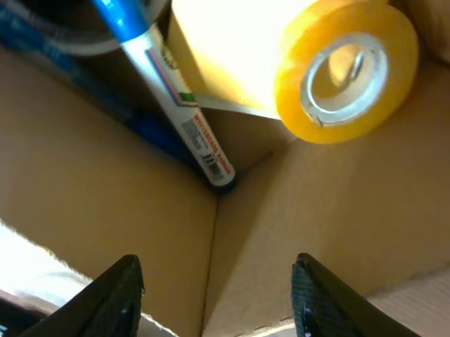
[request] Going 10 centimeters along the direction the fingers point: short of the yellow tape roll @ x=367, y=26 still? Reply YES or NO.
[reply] NO
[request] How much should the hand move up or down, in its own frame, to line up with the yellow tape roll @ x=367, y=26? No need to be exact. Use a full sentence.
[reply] In gripper coordinates, the vertical correction needed to align with the yellow tape roll @ x=367, y=26 is 7 centimeters up.
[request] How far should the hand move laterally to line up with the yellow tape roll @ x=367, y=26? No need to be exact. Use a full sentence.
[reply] The off-center distance of the yellow tape roll @ x=367, y=26 from the gripper centerline is 6 centimeters to the right.
